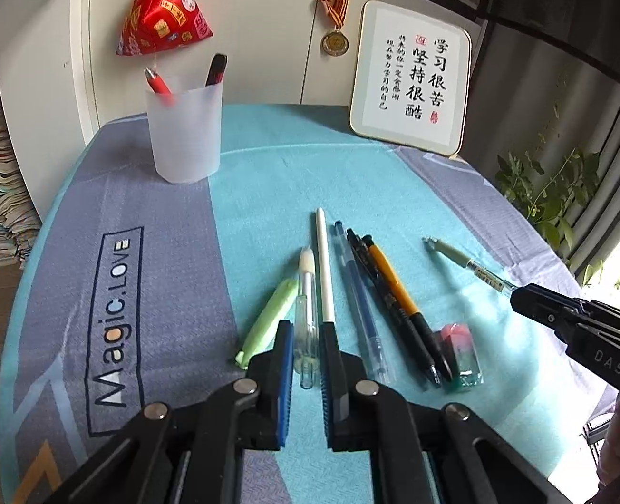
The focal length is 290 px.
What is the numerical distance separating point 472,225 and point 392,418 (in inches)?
11.30

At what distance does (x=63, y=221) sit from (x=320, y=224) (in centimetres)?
24.3

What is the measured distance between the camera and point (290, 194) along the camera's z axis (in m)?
0.27

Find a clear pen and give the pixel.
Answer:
[305,322]

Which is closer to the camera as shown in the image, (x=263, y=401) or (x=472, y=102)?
(x=263, y=401)

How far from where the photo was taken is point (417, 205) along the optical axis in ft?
0.97

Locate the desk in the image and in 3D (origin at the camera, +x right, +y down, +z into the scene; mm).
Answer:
(166, 241), at (-111, -8, 207)

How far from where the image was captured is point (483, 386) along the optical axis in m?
0.16

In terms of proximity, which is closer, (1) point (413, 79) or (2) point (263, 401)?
(2) point (263, 401)

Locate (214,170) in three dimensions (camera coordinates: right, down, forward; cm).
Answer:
(-9.8, -8.3, 27.9)

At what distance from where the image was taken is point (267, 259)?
211 mm

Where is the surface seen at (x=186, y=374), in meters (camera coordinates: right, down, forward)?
(-0.068, 0.067, 0.141)

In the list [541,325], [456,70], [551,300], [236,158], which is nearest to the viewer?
[551,300]

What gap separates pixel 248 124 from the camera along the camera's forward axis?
37.8 cm

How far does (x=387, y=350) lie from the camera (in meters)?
0.17

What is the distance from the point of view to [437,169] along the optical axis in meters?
0.37

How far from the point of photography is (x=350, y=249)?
0.750 ft

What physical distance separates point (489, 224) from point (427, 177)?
0.10 metres

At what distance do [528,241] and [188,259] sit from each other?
1.242 feet
